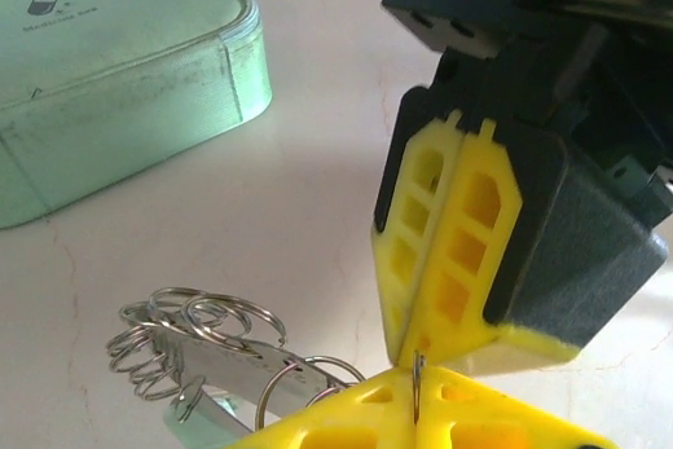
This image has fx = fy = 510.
<question>Could you work out the full three-part move from my fingertips to the mint-green rounded case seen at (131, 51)?</question>
<answer>19.9 cm to the left, then 1.7 cm up, then 29.5 cm forward</answer>
